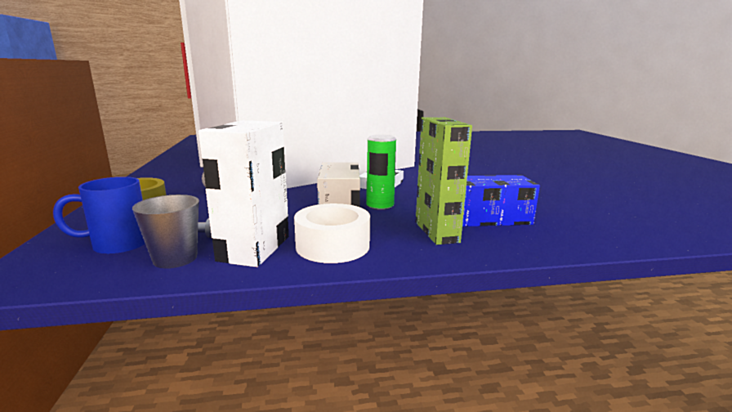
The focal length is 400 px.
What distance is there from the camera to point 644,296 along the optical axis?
67.37 inches

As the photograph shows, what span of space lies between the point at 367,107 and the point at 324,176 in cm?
29.2

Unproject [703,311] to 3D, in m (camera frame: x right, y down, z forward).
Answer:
(1.364, 0.427, 1.606)

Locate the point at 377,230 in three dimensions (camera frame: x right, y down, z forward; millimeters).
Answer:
(19, 40, 653)

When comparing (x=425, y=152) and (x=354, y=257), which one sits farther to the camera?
(x=425, y=152)

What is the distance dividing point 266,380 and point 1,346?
25.91 inches

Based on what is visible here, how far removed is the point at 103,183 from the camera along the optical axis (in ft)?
1.924

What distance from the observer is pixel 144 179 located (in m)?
0.747

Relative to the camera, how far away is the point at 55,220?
21.51 inches

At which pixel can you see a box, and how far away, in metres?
(339, 183), 0.715 metres

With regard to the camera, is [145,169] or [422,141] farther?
[145,169]

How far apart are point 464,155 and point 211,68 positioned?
0.582m

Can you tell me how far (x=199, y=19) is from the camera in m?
0.837

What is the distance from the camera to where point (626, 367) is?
129.9 cm

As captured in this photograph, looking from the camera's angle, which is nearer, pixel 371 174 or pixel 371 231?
pixel 371 231

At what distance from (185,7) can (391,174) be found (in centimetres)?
63.5

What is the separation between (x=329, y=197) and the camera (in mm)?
723

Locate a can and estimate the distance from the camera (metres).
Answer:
(381, 171), 0.715 metres

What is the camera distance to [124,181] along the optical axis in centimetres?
59.7
